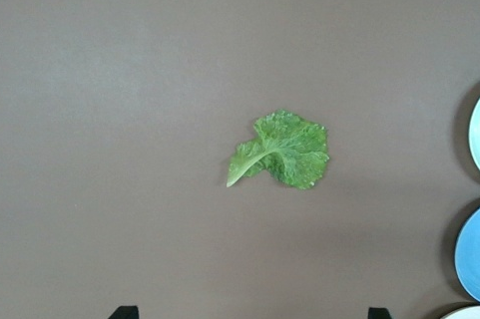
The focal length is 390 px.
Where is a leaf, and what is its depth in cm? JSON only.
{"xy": [288, 147], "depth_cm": 61.0}
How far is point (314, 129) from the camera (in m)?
0.613
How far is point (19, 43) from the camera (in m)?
0.569
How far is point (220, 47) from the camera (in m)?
0.590
